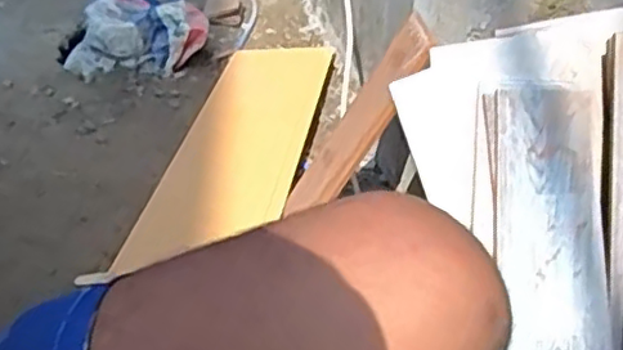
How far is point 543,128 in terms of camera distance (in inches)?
32.20

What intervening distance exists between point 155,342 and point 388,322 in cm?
11.8

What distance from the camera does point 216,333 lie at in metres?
0.38

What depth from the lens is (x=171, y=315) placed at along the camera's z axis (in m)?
0.40

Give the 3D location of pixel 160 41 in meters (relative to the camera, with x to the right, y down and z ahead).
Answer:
(-0.310, -0.276, 1.581)

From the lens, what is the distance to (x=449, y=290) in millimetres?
364

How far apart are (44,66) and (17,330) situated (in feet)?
4.28

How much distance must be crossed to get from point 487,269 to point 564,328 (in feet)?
1.66

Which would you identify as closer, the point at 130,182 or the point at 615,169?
the point at 615,169

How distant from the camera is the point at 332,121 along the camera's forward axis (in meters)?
1.42

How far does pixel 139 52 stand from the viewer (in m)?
1.56

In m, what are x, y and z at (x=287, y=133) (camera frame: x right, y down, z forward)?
(-0.048, -0.088, 1.589)

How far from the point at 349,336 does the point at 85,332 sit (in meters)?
0.14

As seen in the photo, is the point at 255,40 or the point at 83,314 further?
the point at 255,40

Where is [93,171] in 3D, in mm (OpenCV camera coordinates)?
(-359, -7, 1289)

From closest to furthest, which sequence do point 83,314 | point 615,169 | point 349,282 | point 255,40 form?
point 349,282 → point 83,314 → point 615,169 → point 255,40

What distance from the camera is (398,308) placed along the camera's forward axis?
1.192 feet

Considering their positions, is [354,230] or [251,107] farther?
[251,107]

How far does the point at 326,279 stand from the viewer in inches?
14.93

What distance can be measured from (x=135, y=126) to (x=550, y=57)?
83.2 cm

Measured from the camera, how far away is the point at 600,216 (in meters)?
0.86

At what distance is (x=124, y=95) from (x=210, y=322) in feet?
3.87

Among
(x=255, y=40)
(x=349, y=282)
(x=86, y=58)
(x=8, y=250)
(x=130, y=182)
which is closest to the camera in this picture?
(x=349, y=282)
